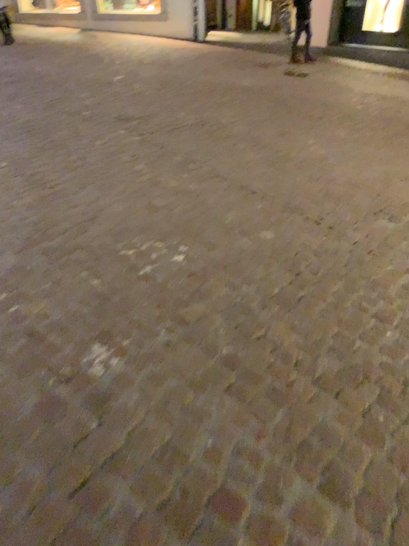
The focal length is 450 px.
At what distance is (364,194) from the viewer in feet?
12.3

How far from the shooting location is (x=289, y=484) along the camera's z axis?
1.37 m

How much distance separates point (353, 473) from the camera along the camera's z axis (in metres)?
1.42

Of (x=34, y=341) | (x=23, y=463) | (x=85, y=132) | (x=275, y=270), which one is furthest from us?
(x=85, y=132)

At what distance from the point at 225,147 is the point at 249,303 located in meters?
2.61

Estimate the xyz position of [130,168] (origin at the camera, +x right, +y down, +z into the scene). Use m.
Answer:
(-0.60, -0.80, 3.66)

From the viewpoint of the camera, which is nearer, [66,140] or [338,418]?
[338,418]

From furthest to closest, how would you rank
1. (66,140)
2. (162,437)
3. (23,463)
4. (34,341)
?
1. (66,140)
2. (34,341)
3. (162,437)
4. (23,463)

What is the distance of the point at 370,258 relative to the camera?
9.06ft

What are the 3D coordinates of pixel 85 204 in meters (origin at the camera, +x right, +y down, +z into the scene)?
(-0.79, -0.41, 2.99)

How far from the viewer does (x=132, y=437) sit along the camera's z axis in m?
1.46

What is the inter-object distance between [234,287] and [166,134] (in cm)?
278

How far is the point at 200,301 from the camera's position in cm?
217

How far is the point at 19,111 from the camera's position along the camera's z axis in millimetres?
4875

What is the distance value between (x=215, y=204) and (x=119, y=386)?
5.99 feet

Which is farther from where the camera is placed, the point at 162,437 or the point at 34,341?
the point at 34,341

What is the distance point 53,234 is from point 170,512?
5.83 ft

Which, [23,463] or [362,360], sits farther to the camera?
[362,360]

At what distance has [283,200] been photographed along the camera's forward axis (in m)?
3.43

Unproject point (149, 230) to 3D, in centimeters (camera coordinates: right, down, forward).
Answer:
(-34, -23, 276)

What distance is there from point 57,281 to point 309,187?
234 centimetres

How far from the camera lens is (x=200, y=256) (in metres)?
2.55

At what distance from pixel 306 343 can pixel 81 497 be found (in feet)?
3.64
